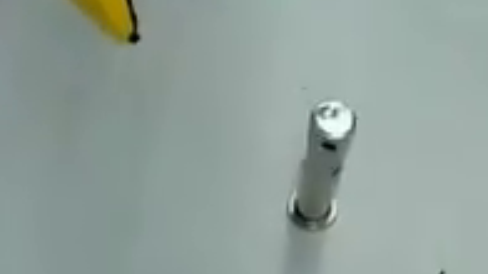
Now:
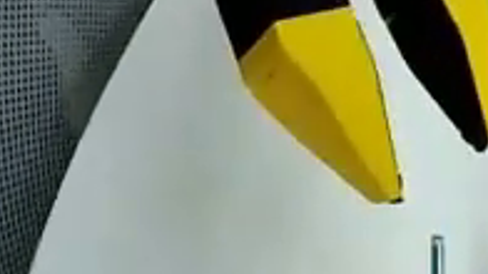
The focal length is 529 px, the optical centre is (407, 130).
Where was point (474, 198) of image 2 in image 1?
[302, 86]
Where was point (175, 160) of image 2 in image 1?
[23, 86]
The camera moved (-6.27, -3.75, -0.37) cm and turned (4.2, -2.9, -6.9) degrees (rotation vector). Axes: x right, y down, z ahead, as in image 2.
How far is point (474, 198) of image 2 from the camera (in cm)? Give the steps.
Same point in image 1: (302, 86)
Lens distortion: small
Without the rotation = (302, 86) rotated by (-4.2, 2.9, 6.9) degrees = (334, 114)
Disparity in x = 334 - 474 = -140 px
Pixels from centre = 334 - 407 = -73 px
Depth = (focal length * move right - pixels from centre * move ahead) / disparity = (529 * (-6.27) - (-73) * (-0.37)) / (-140) = (-3316.83 - 27.01) / (-140) = -3343.84 / (-140) = 23.9 cm
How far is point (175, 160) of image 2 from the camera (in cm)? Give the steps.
Same point in image 1: (23, 86)
Lens distortion: too large to triangulate
Estimated depth ~ 20.2 cm
